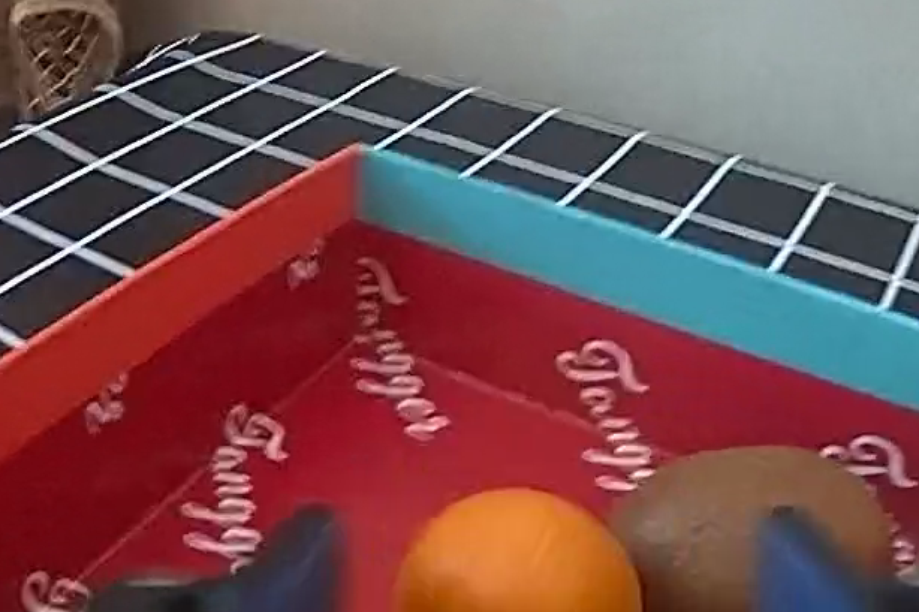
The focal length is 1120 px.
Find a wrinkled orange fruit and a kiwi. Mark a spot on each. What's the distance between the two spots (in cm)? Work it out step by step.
Wrinkled orange fruit: at (515, 590), depth ≈ 14.8 cm
Kiwi: at (690, 528), depth ≈ 19.3 cm
Difference in the image plane ≈ 3.0 cm
Depth difference = 19.3 - 14.8 = 4.5 cm
Straight-line distance = √(difference in the image plane² + depth difference²) = √(3.0² + 4.5²) = 5.4 cm
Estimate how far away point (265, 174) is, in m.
0.383
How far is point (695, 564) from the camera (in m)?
0.190
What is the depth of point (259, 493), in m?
0.245
